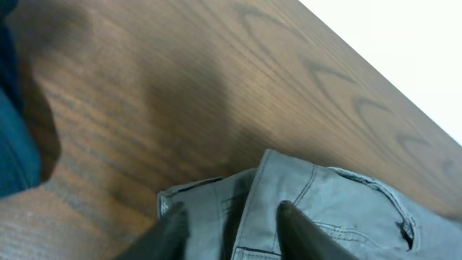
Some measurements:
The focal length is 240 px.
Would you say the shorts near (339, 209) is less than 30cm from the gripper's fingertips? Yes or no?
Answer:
yes
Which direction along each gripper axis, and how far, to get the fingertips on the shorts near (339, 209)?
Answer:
right: 10.4cm; down: 9.5cm; forward: 9.9cm
